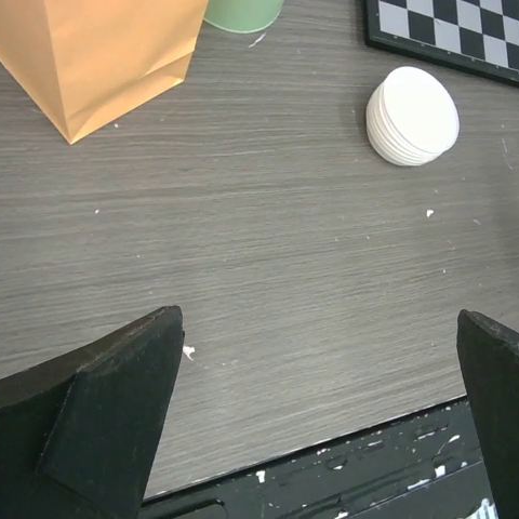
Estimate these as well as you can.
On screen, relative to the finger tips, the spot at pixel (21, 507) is lower.
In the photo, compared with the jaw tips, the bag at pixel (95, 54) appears higher.
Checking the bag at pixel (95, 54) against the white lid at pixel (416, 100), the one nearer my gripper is the bag.
